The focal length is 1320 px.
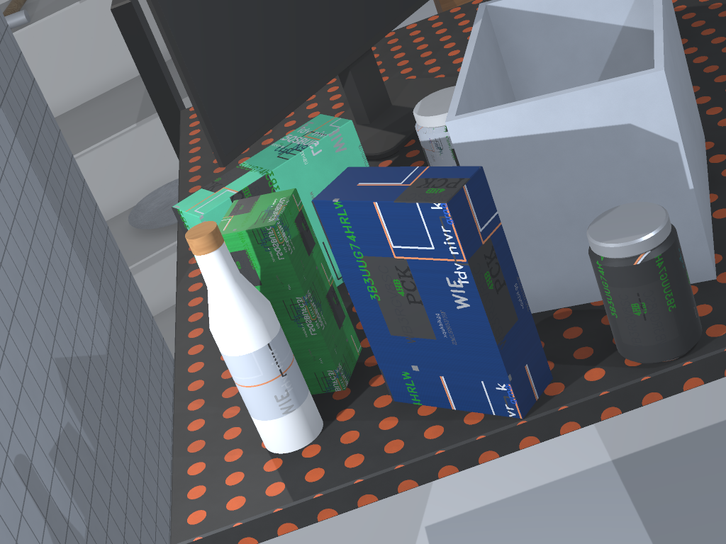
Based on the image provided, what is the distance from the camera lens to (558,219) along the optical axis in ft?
4.063

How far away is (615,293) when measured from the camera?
1131mm

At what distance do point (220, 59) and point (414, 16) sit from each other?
307.0 cm

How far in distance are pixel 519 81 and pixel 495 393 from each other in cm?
46.2

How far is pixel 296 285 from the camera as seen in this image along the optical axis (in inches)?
48.78

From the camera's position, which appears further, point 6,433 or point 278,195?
point 6,433

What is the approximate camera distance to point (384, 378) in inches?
48.70

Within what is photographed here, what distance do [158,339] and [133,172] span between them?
2.919 feet

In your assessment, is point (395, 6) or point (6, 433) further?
point (395, 6)

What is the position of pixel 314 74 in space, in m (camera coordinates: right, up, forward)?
(-0.064, 0.260, 1.729)

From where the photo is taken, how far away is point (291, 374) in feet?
3.974

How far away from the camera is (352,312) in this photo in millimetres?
1424

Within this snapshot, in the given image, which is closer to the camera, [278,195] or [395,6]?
[278,195]

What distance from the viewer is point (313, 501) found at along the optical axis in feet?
3.836

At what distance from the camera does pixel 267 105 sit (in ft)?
5.471

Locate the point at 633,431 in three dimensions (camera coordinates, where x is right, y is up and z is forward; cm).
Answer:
(46.7, -27.6, 228.0)

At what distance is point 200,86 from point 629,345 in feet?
2.188

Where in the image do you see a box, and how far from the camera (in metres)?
(435,287), 1.122 metres
